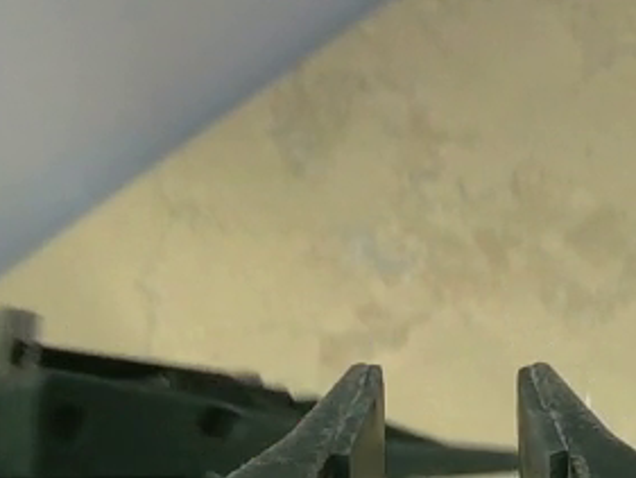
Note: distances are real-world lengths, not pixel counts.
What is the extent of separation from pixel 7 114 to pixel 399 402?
39.7 centimetres

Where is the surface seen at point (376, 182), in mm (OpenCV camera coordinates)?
(43, -40, 644)

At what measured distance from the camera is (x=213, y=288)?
25.00 inches

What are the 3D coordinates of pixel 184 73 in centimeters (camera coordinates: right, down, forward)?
(-10.9, -13.8, 77.8)

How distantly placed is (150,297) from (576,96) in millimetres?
336

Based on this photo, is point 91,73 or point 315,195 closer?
point 315,195

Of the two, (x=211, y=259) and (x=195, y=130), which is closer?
(x=211, y=259)

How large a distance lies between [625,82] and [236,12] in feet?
1.104

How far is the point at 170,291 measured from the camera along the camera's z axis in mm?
652

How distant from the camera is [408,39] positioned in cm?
74.8

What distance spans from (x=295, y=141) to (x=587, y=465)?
0.628 meters

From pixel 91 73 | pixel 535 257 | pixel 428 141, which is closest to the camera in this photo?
pixel 535 257

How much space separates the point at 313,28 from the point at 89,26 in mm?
196

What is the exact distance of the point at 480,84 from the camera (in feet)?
2.211

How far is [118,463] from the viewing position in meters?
0.190

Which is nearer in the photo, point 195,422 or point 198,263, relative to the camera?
point 195,422

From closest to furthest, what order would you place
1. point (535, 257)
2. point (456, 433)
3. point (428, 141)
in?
point (456, 433), point (535, 257), point (428, 141)

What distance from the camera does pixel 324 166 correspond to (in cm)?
67.8

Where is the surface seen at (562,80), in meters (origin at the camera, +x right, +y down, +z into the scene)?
(0.180, -0.117, 0.642)

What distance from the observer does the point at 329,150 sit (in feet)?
2.259

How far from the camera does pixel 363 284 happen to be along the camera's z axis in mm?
584

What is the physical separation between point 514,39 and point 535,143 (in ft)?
0.416

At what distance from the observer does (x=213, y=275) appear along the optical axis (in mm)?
646
